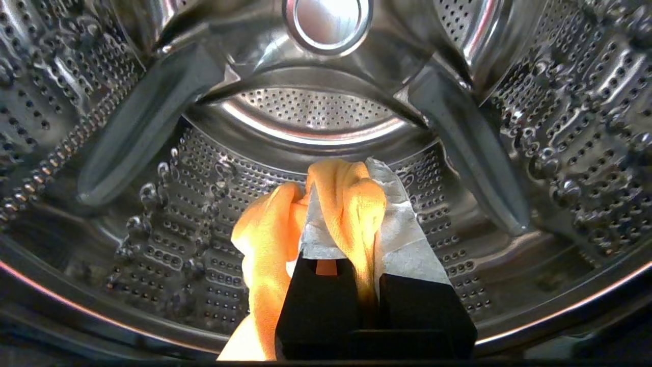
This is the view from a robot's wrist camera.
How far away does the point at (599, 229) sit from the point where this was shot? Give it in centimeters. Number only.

30.1

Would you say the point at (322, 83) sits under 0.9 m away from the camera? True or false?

true

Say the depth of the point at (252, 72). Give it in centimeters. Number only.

54.7

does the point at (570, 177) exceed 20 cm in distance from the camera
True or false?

true

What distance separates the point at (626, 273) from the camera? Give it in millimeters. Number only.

207

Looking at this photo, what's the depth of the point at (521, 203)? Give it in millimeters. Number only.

380

